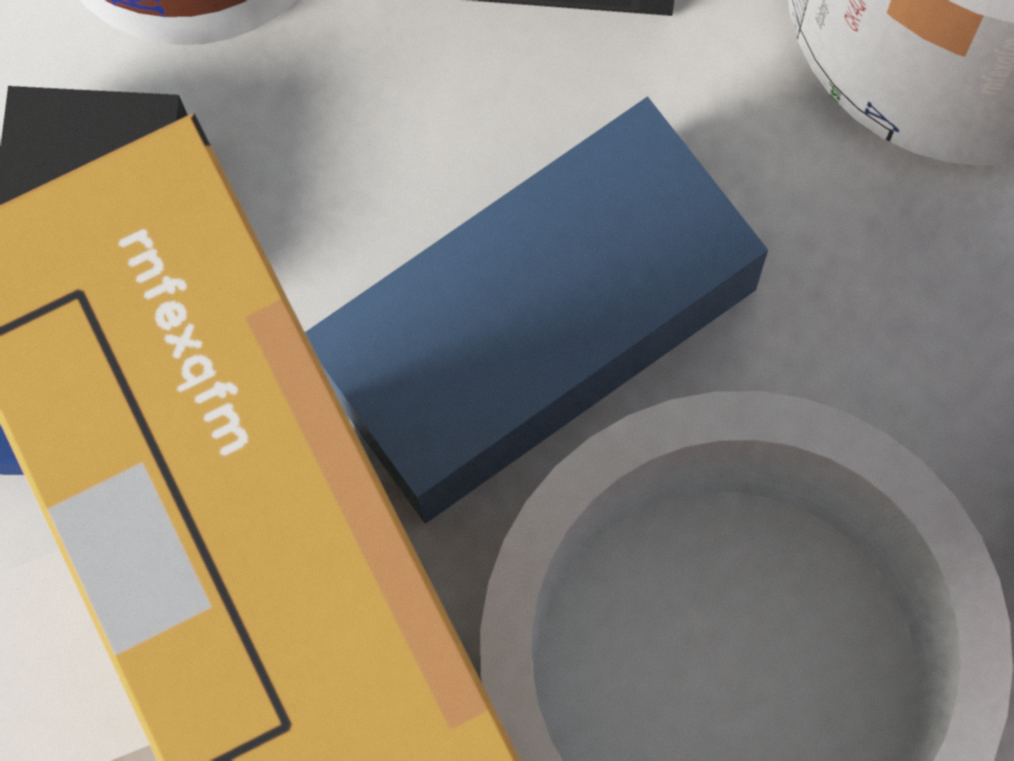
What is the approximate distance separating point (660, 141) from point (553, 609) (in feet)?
0.312

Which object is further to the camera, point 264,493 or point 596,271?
point 596,271

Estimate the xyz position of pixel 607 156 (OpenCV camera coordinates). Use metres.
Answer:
(0.020, -0.044, 0.448)

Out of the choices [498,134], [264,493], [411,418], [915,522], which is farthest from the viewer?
[498,134]

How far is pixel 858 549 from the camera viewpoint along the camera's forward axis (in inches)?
17.97

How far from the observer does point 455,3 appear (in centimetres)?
48.7

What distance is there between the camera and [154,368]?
0.277m

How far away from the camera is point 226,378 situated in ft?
0.908

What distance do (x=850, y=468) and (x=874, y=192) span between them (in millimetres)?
85

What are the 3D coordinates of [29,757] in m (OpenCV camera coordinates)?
(-0.086, 0.068, 0.410)

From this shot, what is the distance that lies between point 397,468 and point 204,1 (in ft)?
0.351

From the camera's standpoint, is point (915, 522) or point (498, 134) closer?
point (915, 522)

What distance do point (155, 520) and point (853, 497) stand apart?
7.44 inches

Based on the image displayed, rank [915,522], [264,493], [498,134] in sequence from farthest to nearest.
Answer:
[498,134] → [915,522] → [264,493]

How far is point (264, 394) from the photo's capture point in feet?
0.906

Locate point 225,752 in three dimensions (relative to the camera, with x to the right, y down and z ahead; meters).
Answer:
(-0.033, 0.043, 0.266)

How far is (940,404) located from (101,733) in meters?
0.179

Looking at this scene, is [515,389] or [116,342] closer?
[116,342]

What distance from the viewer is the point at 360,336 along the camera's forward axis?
17.34 inches

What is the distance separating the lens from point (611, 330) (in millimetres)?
440

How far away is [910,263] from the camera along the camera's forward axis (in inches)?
18.54

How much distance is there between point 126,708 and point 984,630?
0.507 feet

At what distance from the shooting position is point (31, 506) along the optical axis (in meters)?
0.462
